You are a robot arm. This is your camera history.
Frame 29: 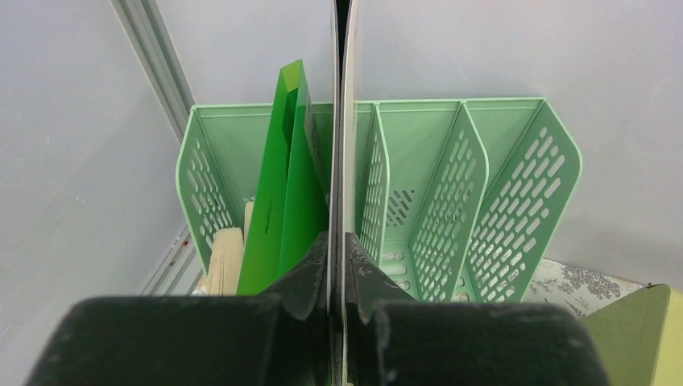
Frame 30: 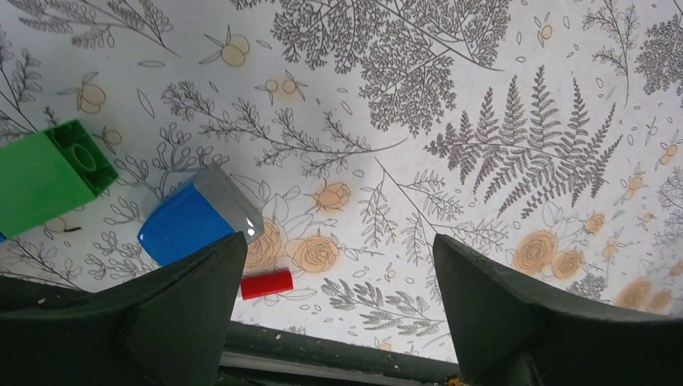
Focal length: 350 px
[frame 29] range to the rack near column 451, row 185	35.4 centimetres.
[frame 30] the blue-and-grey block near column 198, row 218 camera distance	16.8 centimetres.
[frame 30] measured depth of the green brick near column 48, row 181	13.6 centimetres.
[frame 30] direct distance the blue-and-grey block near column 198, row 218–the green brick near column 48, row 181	5.9 centimetres.
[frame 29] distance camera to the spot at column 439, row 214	38.9 centimetres.
